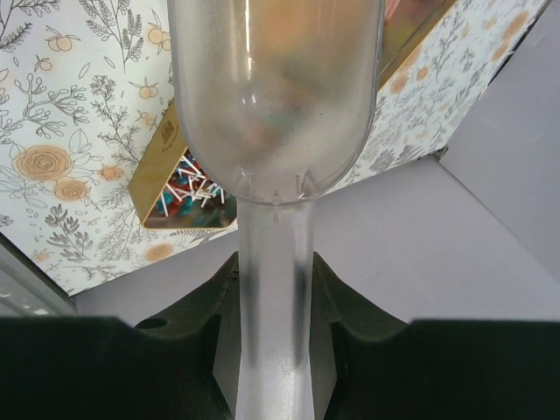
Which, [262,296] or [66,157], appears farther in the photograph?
[66,157]

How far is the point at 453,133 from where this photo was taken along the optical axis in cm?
69.4

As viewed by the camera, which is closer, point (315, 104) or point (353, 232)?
point (315, 104)

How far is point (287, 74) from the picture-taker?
0.091m

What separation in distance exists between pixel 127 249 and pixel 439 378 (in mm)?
456

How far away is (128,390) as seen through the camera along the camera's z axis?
0.124 ft

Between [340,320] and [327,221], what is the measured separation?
21.45 inches

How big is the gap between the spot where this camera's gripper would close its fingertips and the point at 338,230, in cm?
47.1

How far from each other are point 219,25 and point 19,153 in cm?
26.1

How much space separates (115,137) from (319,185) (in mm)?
258

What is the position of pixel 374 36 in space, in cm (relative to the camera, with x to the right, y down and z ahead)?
(2.6, -4.9, 9.4)

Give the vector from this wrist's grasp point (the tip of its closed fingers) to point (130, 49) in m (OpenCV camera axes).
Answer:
(-0.108, -0.139, 0.099)

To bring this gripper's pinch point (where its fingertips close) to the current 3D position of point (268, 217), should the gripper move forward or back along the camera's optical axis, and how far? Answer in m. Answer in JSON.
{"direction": "back", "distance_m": 0.045}

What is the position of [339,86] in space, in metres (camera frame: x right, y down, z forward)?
(0.016, -0.035, 0.094)

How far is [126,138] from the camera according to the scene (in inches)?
12.06

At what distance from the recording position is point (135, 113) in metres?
0.290

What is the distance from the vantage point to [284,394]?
119 mm

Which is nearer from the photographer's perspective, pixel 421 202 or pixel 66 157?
pixel 66 157

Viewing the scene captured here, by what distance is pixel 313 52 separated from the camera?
90 millimetres

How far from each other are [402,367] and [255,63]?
0.079m

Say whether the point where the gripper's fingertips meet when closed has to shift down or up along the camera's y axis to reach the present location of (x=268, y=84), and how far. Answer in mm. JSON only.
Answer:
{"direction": "up", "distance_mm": 54}

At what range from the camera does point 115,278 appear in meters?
0.512

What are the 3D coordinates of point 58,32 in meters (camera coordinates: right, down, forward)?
(-0.142, -0.116, 0.218)

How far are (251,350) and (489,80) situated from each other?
0.684 meters

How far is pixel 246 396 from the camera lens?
12.3 cm

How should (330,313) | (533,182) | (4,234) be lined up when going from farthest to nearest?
(533,182) > (4,234) > (330,313)

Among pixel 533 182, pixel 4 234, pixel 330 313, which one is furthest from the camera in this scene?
pixel 533 182
